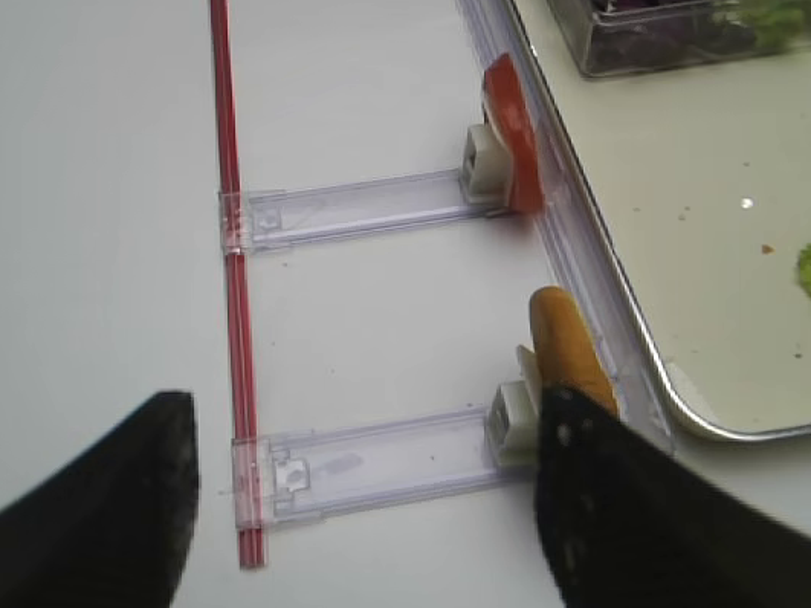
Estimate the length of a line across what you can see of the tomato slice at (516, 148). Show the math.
Actual size ≈ 8.0 cm
Endpoints: (497, 60), (530, 212)
Apparent size = √((530 − 497)² + (212 − 60)²) = 156 px
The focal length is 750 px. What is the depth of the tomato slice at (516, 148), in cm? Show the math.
Depth = focal length × actual size ÷ apparent size = 750 × 8.0 ÷ 156 = 38.5 cm
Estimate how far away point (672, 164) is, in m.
0.41
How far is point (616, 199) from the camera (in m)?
0.40
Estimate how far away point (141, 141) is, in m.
0.44
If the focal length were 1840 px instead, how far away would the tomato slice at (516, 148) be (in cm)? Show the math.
Depth = focal length × actual size ÷ apparent size = 1840 × 8.0 ÷ 156 = 94.4 cm
